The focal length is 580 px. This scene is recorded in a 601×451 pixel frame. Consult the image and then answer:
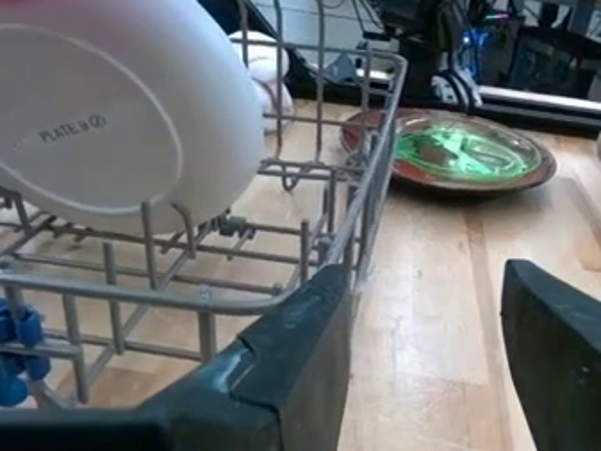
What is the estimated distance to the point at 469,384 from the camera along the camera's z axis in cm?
31.0

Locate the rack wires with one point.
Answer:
(70, 278)

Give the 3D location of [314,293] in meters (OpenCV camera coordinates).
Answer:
(0.003, 0.011, 0.092)

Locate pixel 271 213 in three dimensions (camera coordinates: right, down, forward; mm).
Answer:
(-21, -10, 458)

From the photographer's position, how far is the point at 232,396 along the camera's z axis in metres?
0.06

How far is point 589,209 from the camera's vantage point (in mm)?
510

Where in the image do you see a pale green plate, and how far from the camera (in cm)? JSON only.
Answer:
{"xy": [459, 150], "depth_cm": 57.0}

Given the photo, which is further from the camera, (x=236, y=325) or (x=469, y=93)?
(x=469, y=93)

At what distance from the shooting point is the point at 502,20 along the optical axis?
2756 mm

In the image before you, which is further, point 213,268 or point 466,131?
point 466,131

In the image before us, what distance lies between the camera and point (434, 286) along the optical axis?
0.39 meters

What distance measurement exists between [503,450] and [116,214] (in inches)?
9.46

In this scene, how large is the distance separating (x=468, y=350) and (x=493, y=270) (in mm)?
96

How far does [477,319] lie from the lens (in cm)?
35.8

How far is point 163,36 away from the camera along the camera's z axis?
256 millimetres

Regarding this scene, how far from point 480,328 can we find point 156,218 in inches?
8.05

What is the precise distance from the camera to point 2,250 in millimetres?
390

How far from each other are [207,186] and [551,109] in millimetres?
603

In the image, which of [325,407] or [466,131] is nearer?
[325,407]
